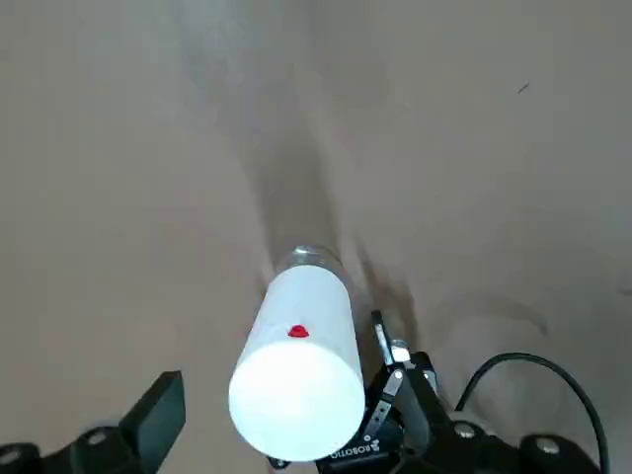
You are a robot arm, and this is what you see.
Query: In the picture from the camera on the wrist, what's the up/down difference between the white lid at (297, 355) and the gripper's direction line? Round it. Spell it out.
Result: one centimetre up
